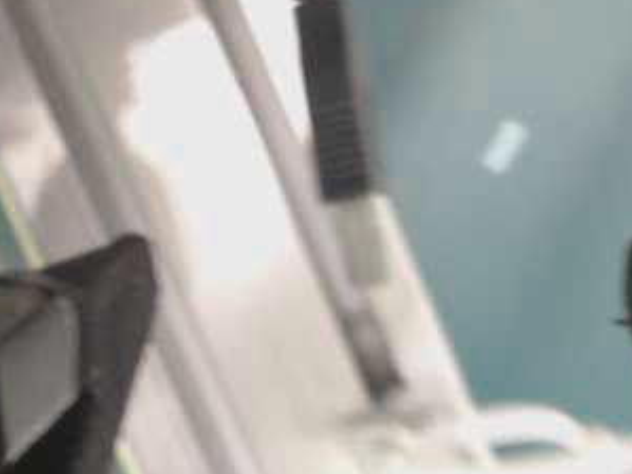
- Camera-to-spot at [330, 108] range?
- Looking through the camera, the spot at [330, 108] is about 6.2 inches away.
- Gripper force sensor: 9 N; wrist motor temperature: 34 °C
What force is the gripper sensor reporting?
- 9 N
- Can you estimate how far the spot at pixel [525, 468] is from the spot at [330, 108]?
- The real-world distance between the spot at [330, 108] and the spot at pixel [525, 468] is approximately 2.3 inches.
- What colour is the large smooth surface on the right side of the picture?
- Muted teal
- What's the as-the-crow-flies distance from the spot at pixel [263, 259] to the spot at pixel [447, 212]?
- The 3D distance between the spot at pixel [263, 259] and the spot at pixel [447, 212] comes to 2.4 inches.
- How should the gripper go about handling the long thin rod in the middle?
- Approach slowly and grip it gently, since the blur makes its exact edges hard to judge.
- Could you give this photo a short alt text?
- Blurry close-up of pale rods beside a teal surface
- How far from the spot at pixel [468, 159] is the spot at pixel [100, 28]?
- As the crow flies, the spot at pixel [100, 28] to the spot at pixel [468, 159] is 3.6 inches.
